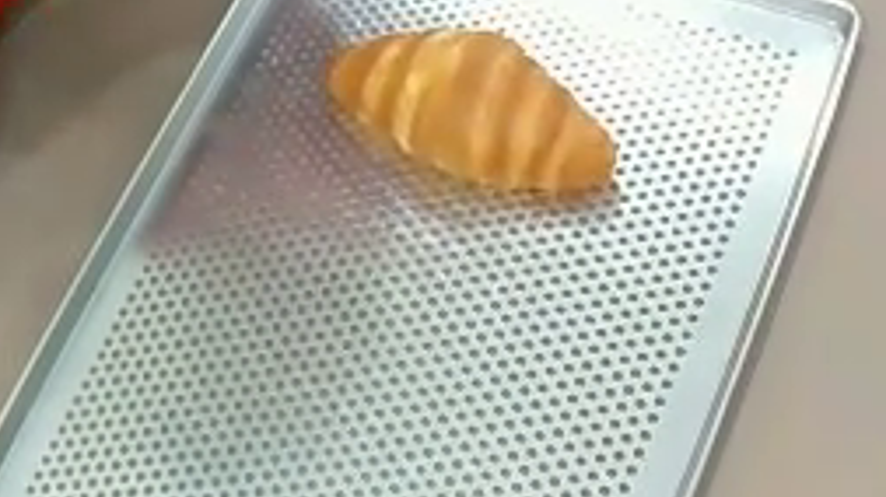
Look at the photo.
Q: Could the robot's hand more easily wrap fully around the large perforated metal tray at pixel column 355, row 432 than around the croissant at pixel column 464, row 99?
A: no
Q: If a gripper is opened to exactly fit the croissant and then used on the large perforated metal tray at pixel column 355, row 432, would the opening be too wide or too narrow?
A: too narrow
